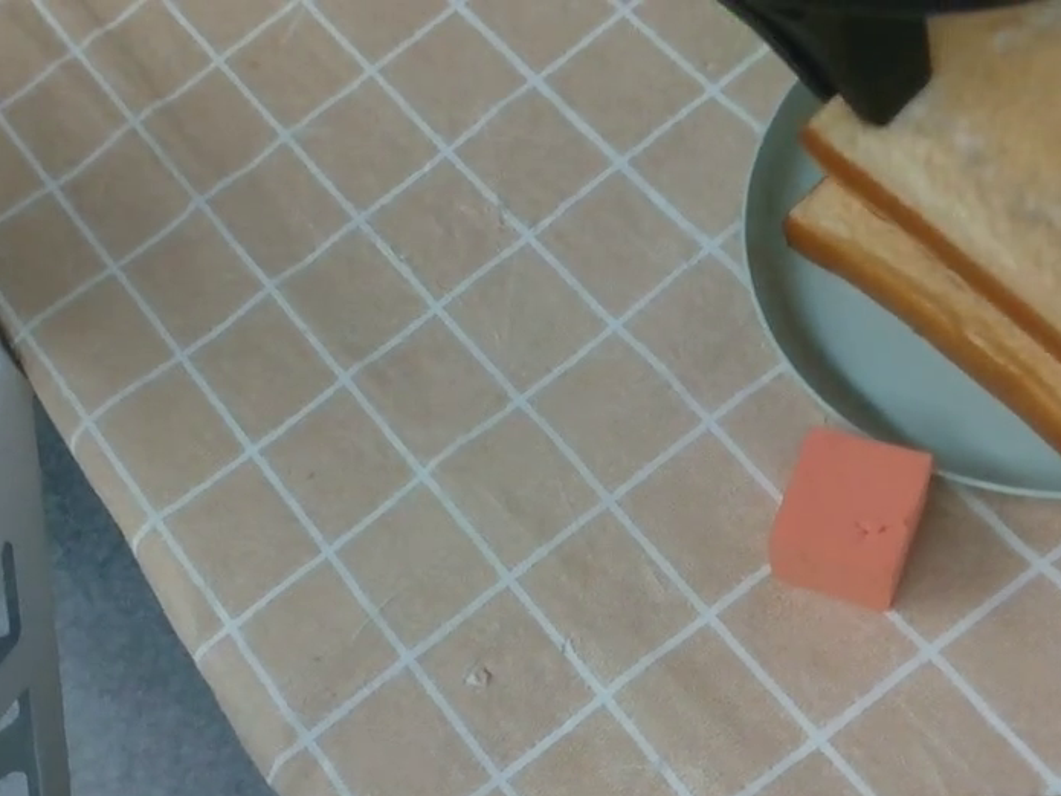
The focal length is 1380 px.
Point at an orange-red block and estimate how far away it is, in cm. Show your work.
Position in the image: (857, 486)
Endpoints: (824, 593), (872, 440)
Apparent size = √((872 − 824)² + (593 − 440)²) = 160 px
Physical size ≈ 4.4 cm
Depth = focal length × physical size ÷ apparent size = 1380 × 4.4 ÷ 160 = 38.0 cm
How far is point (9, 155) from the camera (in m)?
0.533
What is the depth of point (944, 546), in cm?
40.0
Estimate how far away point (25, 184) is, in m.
0.526
